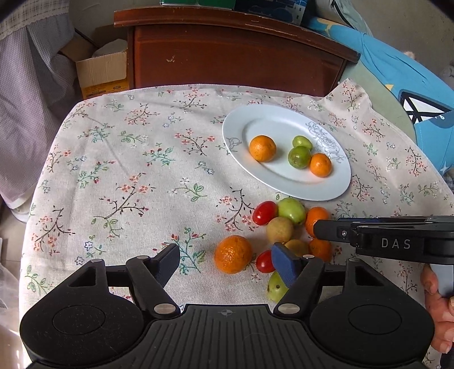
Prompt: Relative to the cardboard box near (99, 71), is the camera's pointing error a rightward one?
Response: yes

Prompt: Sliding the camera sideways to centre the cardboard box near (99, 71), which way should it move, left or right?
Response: left

